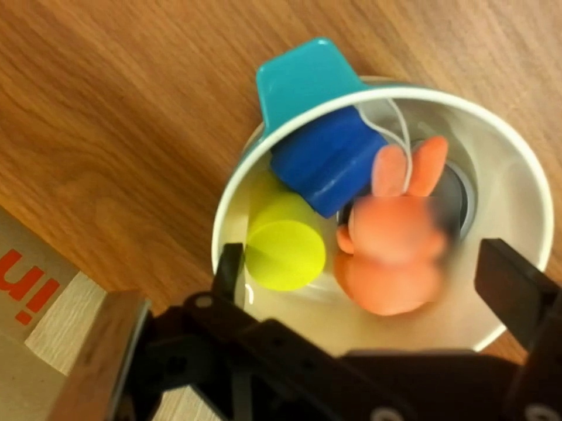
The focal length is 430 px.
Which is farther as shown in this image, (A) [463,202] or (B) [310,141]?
(A) [463,202]

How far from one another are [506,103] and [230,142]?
0.429ft

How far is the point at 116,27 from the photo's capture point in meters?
0.186

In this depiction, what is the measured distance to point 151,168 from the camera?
0.211m

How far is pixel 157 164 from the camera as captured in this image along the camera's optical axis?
210 millimetres

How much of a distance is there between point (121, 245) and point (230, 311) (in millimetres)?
138

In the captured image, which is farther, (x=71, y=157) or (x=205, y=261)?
(x=205, y=261)

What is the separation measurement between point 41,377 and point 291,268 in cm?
14.8

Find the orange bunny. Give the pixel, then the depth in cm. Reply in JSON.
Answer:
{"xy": [387, 281], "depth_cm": 18.6}

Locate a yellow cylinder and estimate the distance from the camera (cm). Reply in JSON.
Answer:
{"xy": [285, 254], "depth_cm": 15.9}

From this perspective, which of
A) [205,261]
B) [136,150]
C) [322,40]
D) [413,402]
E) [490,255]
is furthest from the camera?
[205,261]

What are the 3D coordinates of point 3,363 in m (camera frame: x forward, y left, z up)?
(0.207, 0.133, -0.073)

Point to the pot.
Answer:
[513,182]

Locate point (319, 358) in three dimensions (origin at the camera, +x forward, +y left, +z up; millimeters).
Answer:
(86, -8, -30)

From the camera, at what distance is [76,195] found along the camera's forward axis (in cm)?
21.6

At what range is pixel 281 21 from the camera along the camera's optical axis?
7.29 inches

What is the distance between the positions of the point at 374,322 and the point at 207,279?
92 millimetres

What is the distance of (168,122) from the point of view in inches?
7.96

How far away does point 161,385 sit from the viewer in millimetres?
114

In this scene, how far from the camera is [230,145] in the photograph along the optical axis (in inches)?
8.13
